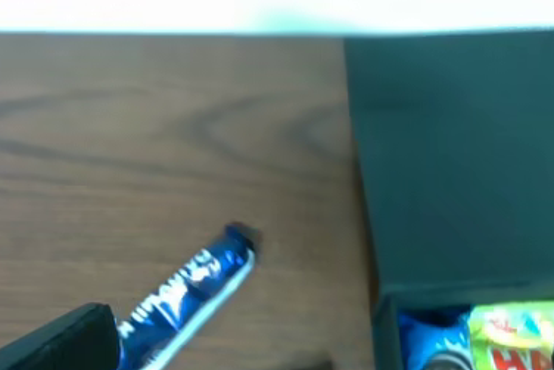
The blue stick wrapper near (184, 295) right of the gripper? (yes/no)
no
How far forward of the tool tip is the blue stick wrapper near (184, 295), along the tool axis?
16.6cm
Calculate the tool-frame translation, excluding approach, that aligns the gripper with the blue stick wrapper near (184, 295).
left by 9.4cm / down by 13.8cm
